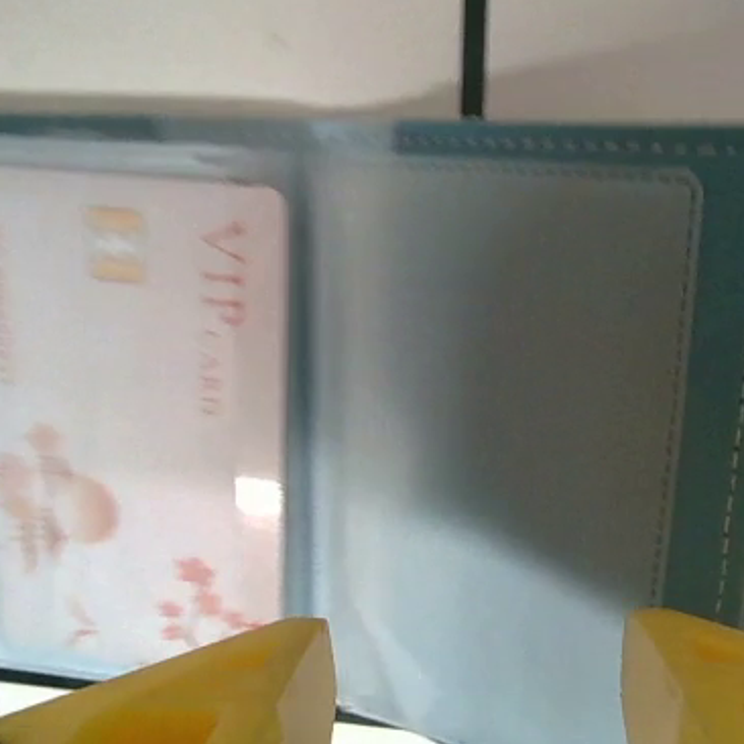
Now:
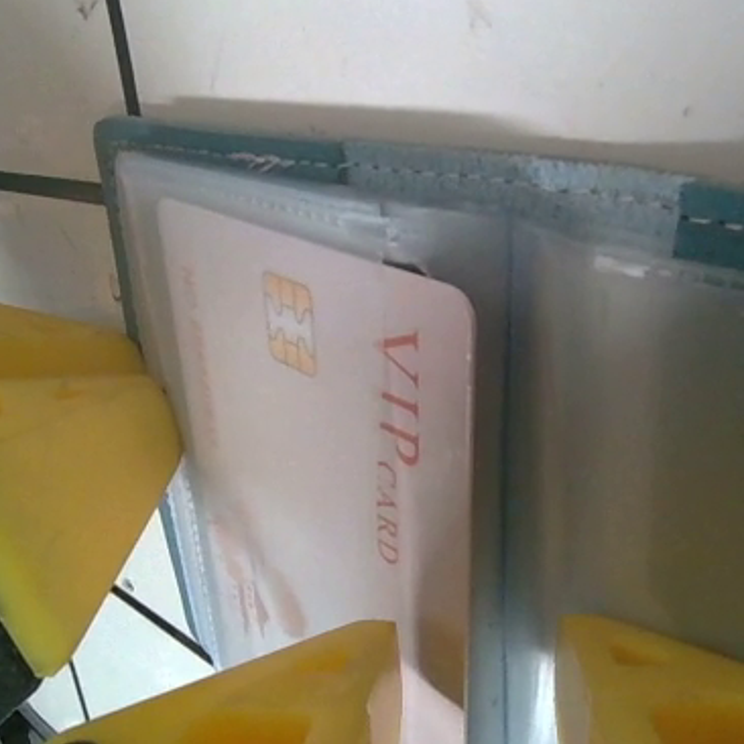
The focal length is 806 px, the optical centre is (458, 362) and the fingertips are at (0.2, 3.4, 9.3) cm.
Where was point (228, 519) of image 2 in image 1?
[18, 451]
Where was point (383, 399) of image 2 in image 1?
[211, 281]
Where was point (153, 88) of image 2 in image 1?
out of view
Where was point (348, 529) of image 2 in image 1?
[170, 398]
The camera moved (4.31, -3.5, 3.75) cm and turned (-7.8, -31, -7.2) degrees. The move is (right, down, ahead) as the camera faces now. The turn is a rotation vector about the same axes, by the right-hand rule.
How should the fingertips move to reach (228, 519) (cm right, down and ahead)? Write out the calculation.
In image 1: (18, 451)
Lens distortion: small
With the camera's turn undone = (18, 451) rotated by (7.8, 31, 7.2) degrees = (491, 311)
Parallax in x = 491 - 228 = 263 px
Pixels from centre = 491 - 458 = 33 px
Depth = (focal length * move right - pixels from centre * move ahead) / parallax = (806 * 4.31 - 33 * 3.75) / 263 = (3473.86 - 123.75) / 263 = 3350.11 / 263 = 12.7 cm
Right of the camera = (x - centre x) * depth / focal length = (228 - 458) * 12.7 / 806 = -3.6 cm
Down from the camera = (y - centre y) * depth / focal length = (519 - 362) * 12.7 / 806 = 2.5 cm
Offset = (right, down, depth) - fingertips = (-3.6, 2.5, 12.7) - (0.2, 3.4, 9.3) = (-3.8, -0.9, 3.4) cm
Is that point where the fingertips would close? no
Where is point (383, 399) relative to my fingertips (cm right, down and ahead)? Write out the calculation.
In image 1: (211, 281)
Lens distortion: small
With the camera's turn undone = (211, 281) rotated by (7.8, 31, 7.2) degrees = (677, 164)
Parallax in x = 677 - 383 = 294 px
Pixels from centre = 677 - 458 = 219 px
Depth = (focal length * move right - pixels from centre * move ahead) / parallax = (806 * 4.31 - 219 * 3.75) / 294 = (3473.86 - 821.25) / 294 = 2652.61 / 294 = 9.0 cm
Right of the camera = (x - centre x) * depth / focal length = (383 - 458) * 9.0 / 806 = -0.8 cm
Down from the camera = (y - centre y) * depth / focal length = (399 - 362) * 9.0 / 806 = 0.4 cm
Offset = (right, down, depth) - fingertips = (-0.8, 0.4, 9.0) - (0.2, 3.4, 9.3) = (-1.0, -3.0, -0.3) cm
Is that point where the fingertips would close? no
